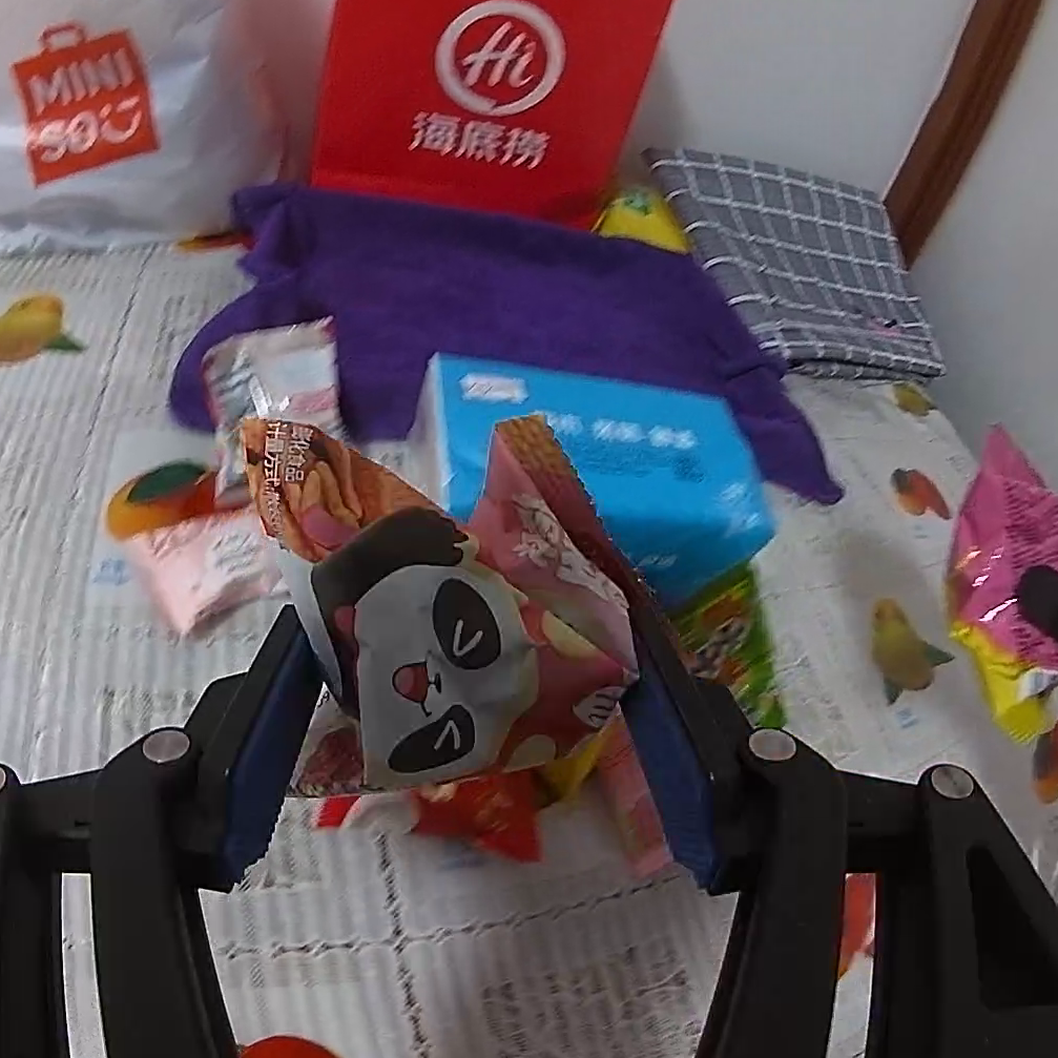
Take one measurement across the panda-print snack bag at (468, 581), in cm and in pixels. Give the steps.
True span ≈ 4.6 cm
Edge pixels: (298, 608), (588, 563)
Apparent span = √((588 − 298)² + (608 − 563)²) = 293 px
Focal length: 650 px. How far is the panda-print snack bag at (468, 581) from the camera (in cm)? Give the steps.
Depth = focal length × true span ÷ apparent span = 650 × 4.6 ÷ 293 = 10.2 cm
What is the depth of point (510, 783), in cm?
19.1
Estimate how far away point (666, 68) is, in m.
0.502
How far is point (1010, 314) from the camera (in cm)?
53.5
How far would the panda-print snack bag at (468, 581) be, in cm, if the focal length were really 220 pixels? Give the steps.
Depth = focal length × true span ÷ apparent span = 220 × 4.6 ÷ 293 = 3.5 cm
